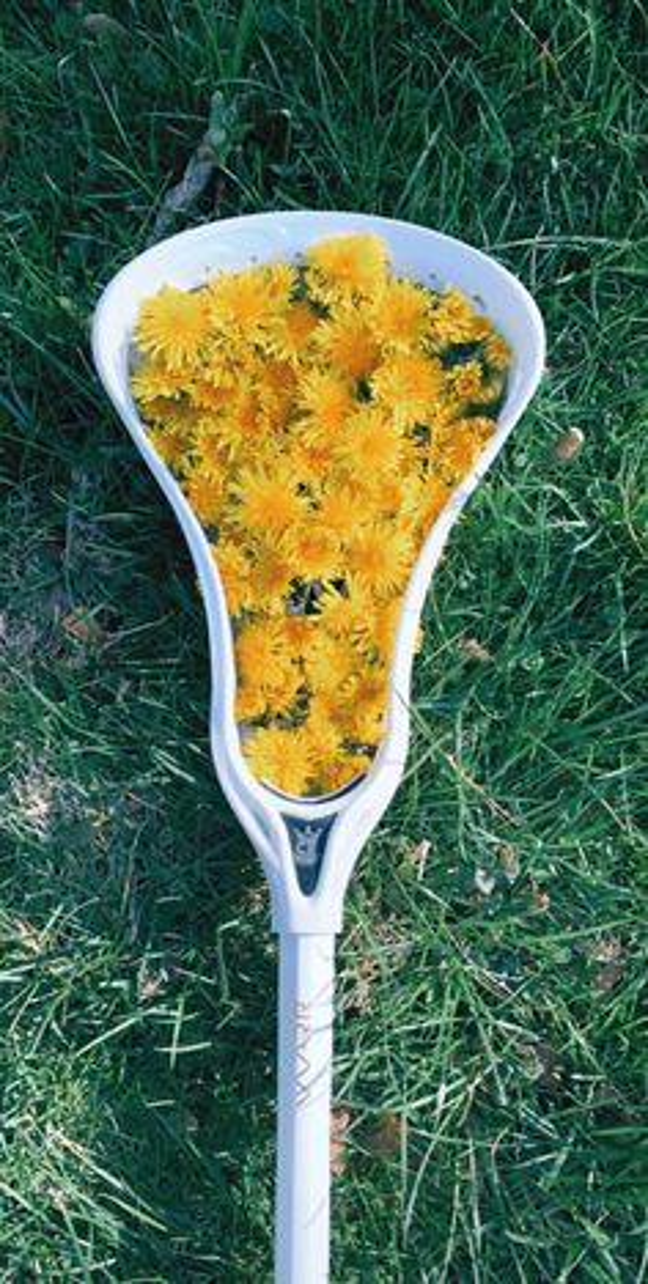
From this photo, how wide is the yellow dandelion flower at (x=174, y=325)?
Approximately 3 cm.

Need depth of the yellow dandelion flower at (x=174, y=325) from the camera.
Approximately 101 cm.

